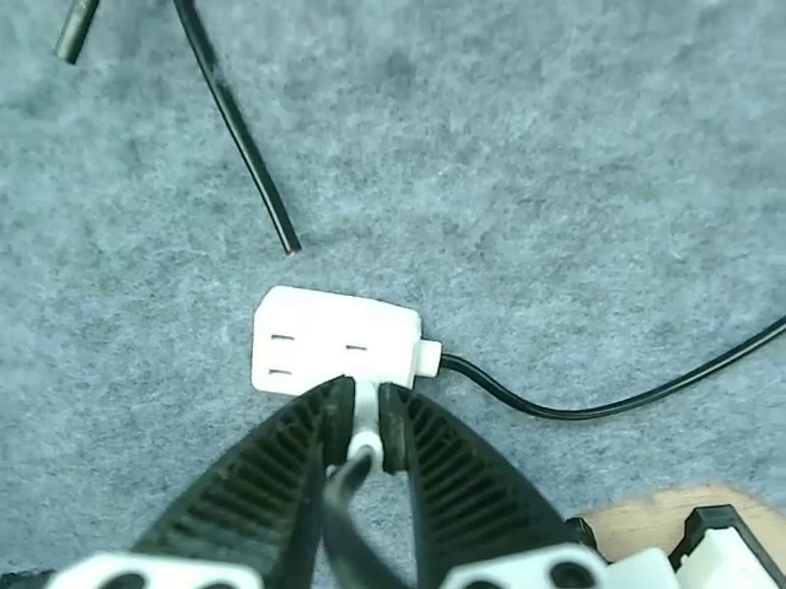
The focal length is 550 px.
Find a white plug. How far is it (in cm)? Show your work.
Location: (315, 336)
Endpoints: (253, 336), (439, 360)
Span in pixels = sqrt((439 - 253)^2 + (360 - 336)^2) = 188 px
Physical span ≈ 5.7 cm
Depth = focal length * physical span / span in pixels = 550 * 5.7 / 188 = 16.7 cm
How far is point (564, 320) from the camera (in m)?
0.175
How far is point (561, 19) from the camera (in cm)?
14.3
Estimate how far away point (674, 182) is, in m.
0.158
